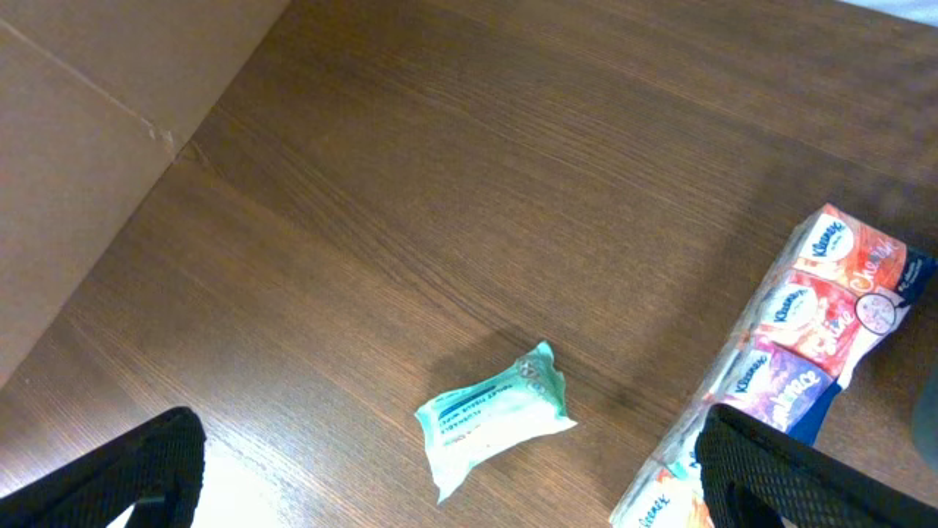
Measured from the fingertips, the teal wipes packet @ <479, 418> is 0.261 m away.
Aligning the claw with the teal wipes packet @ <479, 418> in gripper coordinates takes 0.007 m right and 0.179 m down.
